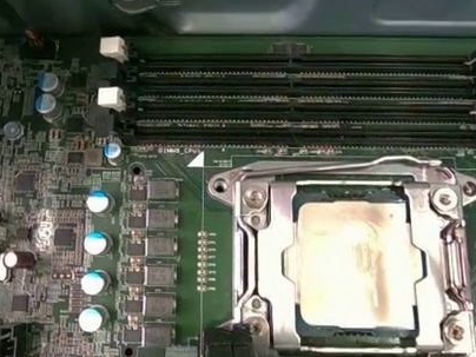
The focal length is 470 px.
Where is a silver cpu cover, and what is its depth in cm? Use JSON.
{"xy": [352, 266], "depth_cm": 16.2}
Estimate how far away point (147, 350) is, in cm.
16.6
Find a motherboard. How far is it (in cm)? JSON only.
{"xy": [101, 211], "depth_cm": 16.9}
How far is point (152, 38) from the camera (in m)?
0.190
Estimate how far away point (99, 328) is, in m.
0.162
